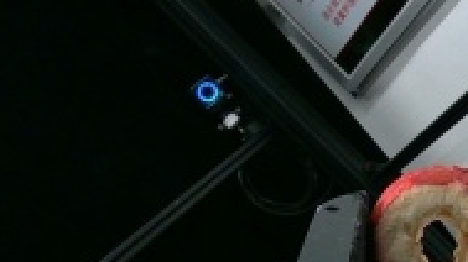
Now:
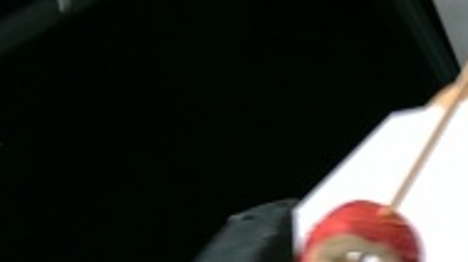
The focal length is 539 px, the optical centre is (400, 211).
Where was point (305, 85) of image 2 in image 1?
out of view
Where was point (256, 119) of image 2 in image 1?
out of view
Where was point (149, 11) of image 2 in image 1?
out of view
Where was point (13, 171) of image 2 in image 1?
out of view
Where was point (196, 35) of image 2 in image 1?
out of view
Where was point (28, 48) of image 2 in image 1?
out of view
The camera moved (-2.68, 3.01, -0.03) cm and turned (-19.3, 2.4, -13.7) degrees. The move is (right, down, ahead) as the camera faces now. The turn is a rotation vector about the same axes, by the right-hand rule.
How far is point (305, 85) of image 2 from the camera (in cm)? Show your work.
Same point in image 1: out of view, so can't triangulate
Estimated depth ≈ 150.0 cm
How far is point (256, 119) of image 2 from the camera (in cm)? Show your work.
Same point in image 1: out of view, so can't triangulate
Estimated depth ≈ 140.8 cm
